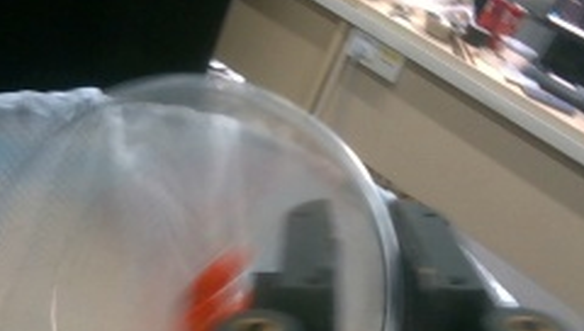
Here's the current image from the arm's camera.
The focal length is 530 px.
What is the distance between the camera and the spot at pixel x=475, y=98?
I'd estimate 1.34 meters.

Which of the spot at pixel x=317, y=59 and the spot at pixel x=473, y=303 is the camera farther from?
It would be the spot at pixel x=317, y=59.

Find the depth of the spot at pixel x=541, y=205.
1.32 meters.

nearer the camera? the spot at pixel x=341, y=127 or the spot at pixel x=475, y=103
It looks like the spot at pixel x=475, y=103 is nearer.

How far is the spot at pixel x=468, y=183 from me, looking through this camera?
It's roughly 1.42 meters from the lens.

